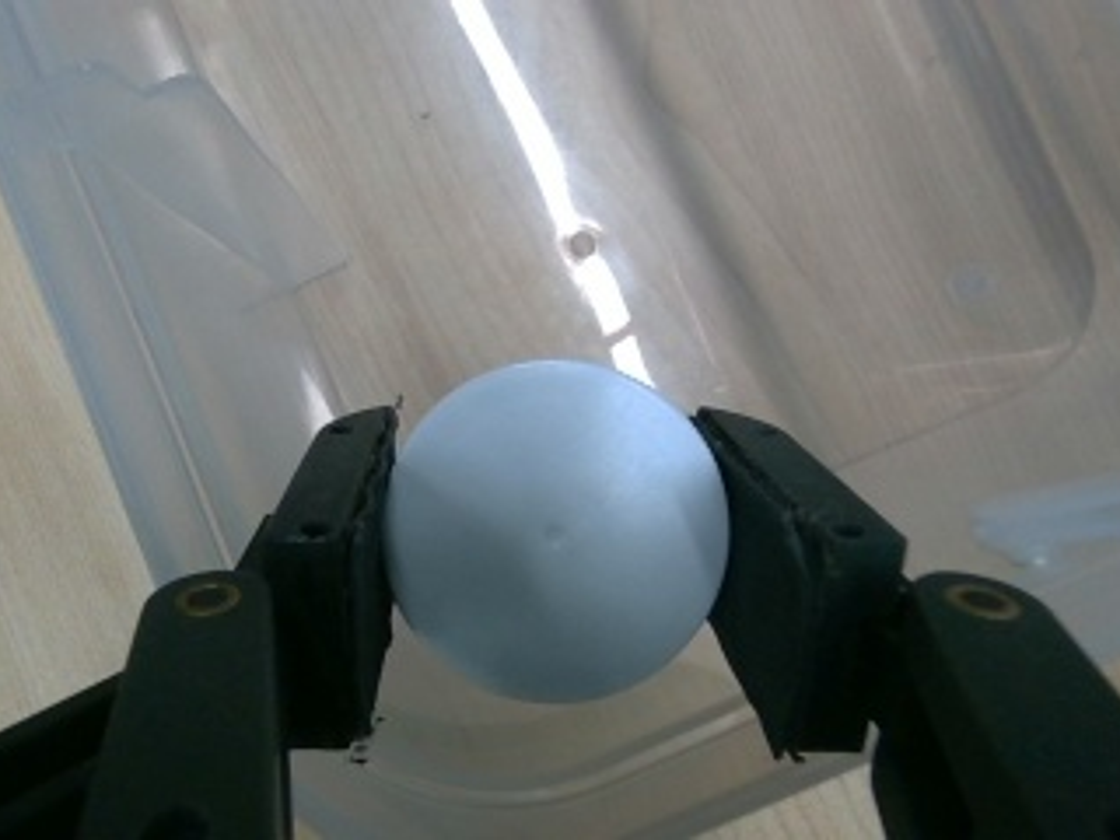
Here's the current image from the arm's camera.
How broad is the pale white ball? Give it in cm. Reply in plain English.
For the pale white ball, the width is 3.9 cm.
